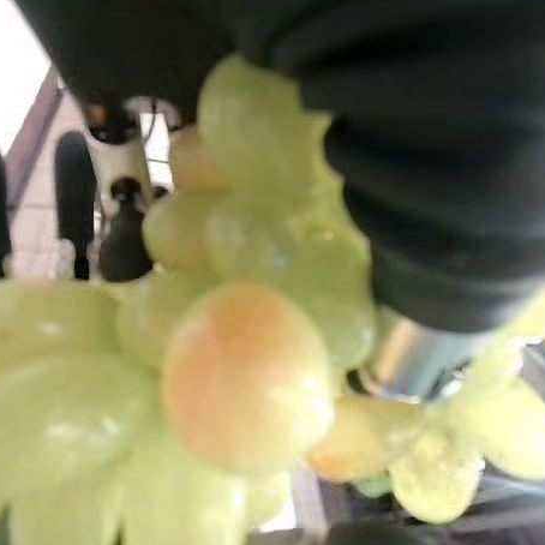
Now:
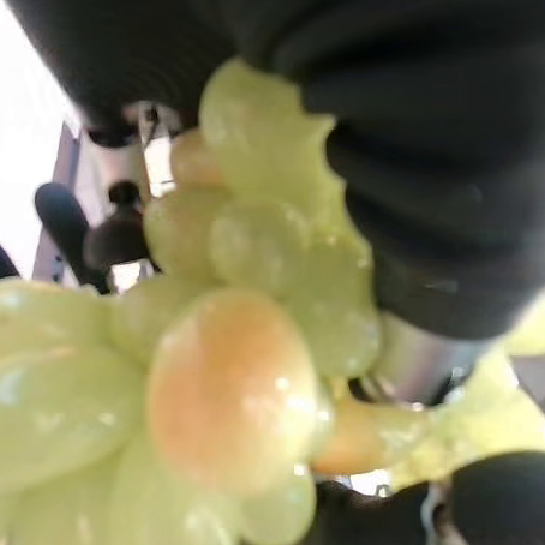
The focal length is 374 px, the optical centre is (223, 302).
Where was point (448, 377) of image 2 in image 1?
on the gripper
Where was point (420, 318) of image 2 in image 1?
on the gripper
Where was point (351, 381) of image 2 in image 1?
on the gripper
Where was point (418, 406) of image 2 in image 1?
on the gripper
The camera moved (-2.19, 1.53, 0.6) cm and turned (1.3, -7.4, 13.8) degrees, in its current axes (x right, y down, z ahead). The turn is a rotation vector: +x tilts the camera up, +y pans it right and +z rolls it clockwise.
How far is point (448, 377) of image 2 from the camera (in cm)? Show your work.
In image 1: it moves with the camera, so can't triangulate
Estimated depth ≈ 7.6 cm
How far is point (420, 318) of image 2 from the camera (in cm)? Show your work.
In image 1: it moves with the camera, so can't triangulate
Estimated depth ≈ 6.8 cm
